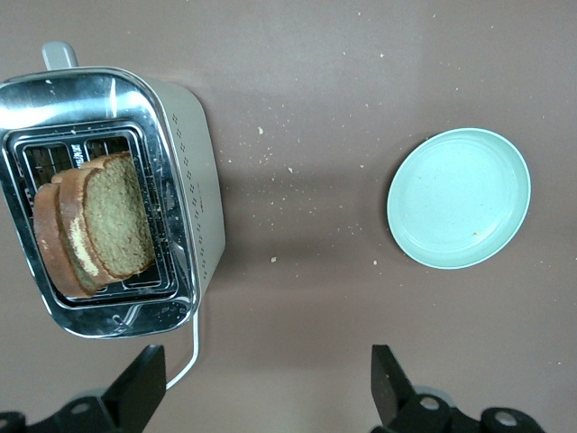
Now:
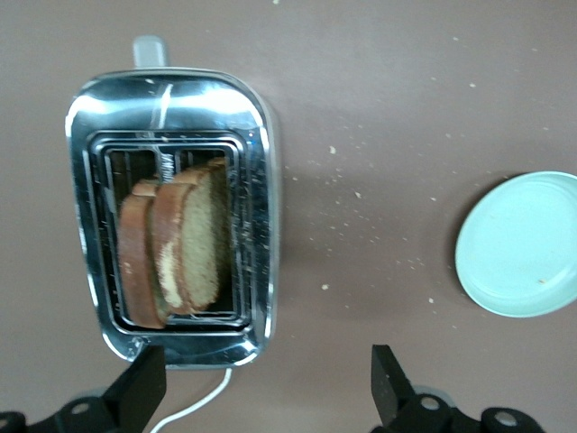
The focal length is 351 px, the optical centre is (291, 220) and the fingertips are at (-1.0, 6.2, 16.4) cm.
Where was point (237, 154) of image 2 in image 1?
[137, 138]
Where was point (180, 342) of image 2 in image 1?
[117, 311]
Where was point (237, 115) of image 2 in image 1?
[130, 103]
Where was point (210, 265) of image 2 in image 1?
[132, 240]
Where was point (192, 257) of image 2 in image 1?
[105, 232]
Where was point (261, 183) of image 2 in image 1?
[162, 161]
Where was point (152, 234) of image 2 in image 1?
[62, 213]
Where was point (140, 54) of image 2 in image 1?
[49, 59]
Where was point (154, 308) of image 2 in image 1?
[77, 279]
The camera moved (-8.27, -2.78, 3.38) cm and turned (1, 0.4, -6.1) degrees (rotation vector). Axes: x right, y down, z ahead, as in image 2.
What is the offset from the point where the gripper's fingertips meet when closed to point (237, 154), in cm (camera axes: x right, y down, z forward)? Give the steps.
In image 1: (137, 138)
Lens distortion: small
Corrected for the turn = (137, 138) rotated by (-1, -0.4, 6.1) degrees = (144, 128)
Shift in x = 144 − 237 = -93 px
Pixels from centre = 144 − 291 = -147 px
Depth = (focal length × move right − pixels from centre × move ahead) ÷ shift = (351 × (-8.27) − (-147) × 3.38) ÷ (-93) = (-2902.77 − (-496.86)) ÷ (-93) = -2405.91 ÷ (-93) = 25.9 cm
Right of the camera = (x − centre x) × depth ÷ focal length = (237 − 291) × 25.9 ÷ 351 = -4.0 cm
Down from the camera = (y − centre y) × depth ÷ focal length = (154 − 220) × 25.9 ÷ 351 = -4.9 cm
From the fingertips = (right, down, depth) − fingertips = (-4.0, -4.9, 25.9) − (-1.0, 6.2, 16.4) = (-3.0, -11.1, 9.5) cm
Between the fingers? no
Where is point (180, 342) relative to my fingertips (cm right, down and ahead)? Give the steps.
In image 1: (117, 311)
Lens distortion: small
Corrected for the turn = (117, 311) rotated by (-1, -0.4, 6.1) degrees = (104, 299)
Shift in x = 104 − 180 = -76 px
Pixels from centre = 104 − 291 = -187 px
Depth = (focal length × move right − pixels from centre × move ahead) ÷ shift = (351 × (-8.27) − (-187) × 3.38) ÷ (-76) = (-2902.77 − (-632.06)) ÷ (-76) = -2270.71 ÷ (-76) = 29.9 cm
Right of the camera = (x − centre x) × depth ÷ focal length = (180 − 291) × 29.9 ÷ 351 = -9.5 cm
Down from the camera = (y − centre y) × depth ÷ focal length = (342 − 220) × 29.9 ÷ 351 = 10.4 cm
From the fingertips = (right, down, depth) − fingertips = (-9.5, 10.4, 29.9) − (-1.0, 6.2, 16.4) = (-8.5, 4.2, 13.5) cm
Between the fingers? no
